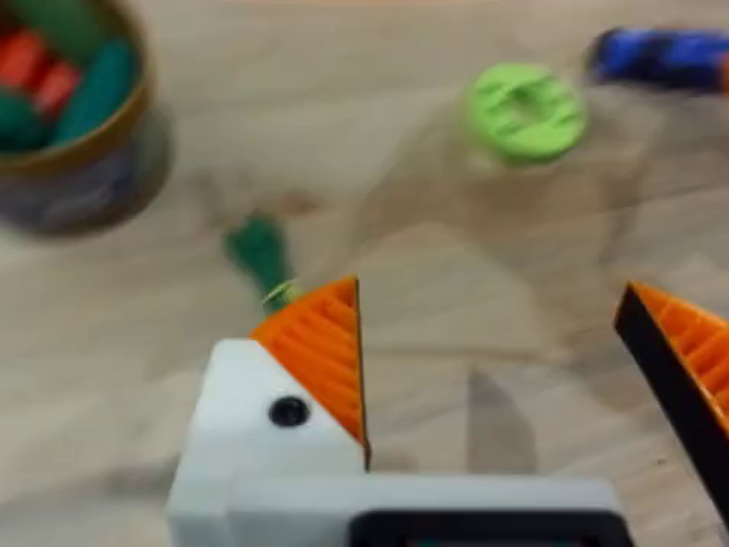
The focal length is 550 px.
Input: Taking depth into account, what's the distance between the bucket at [18, 113] and the vegetable at [257, 251]?
[a] 7.8 cm
[b] 28.9 cm
[c] 15.0 cm
[d] 4.0 cm
Output: c
Input: Taking depth into account, what's the distance between point [714, 204] and point [189, 186]?
[a] 39.6 cm
[b] 18.0 cm
Output: a
Input: Taking depth into account, what's the distance between point [409, 398] and point [365, 265]?
[a] 42.4 cm
[b] 9.2 cm
[c] 19.8 cm
[d] 91.1 cm
Output: b
Input: Taking depth into account, what's the distance between point [184, 56] and point [574, 338]?
[a] 13.1 cm
[b] 8.2 cm
[c] 21.1 cm
[d] 34.0 cm
Output: d
